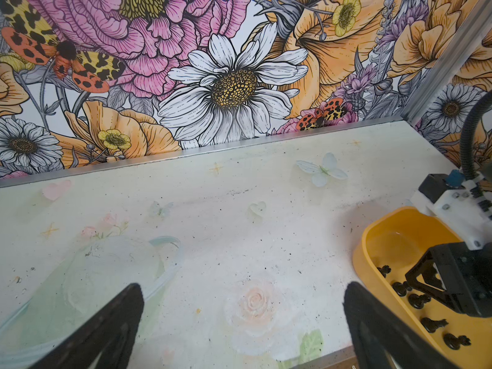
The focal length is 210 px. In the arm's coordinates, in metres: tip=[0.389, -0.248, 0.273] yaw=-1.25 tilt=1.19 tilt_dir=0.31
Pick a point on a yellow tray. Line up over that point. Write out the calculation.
Yellow tray: pixel (400, 231)
Spot straight below the gripper: (235, 348)
Error right in the image ≈ 0.309 m
Error up in the image ≈ 0.162 m
Image right, in the arm's axes = (cos(yaw), sin(yaw)) = (cos(-1.25), sin(-1.25)) = (0.315, -0.949)
Image up, in the arm's axes = (-sin(yaw), cos(yaw)) = (0.949, 0.315)
Move = error right * image right + error up * image up = 0.309 * (0.315, -0.949) + 0.162 * (0.949, 0.315) = (0.251, -0.242) m
Goal = tip + move = (0.389, -0.248) + (0.251, -0.242) = (0.640, -0.490) m
Length of the move = sqrt(0.251^2 + (-0.242)^2) = 0.349 m
Lined up before moving (within 0.02 m)? 0.349 >= 0.02, so no
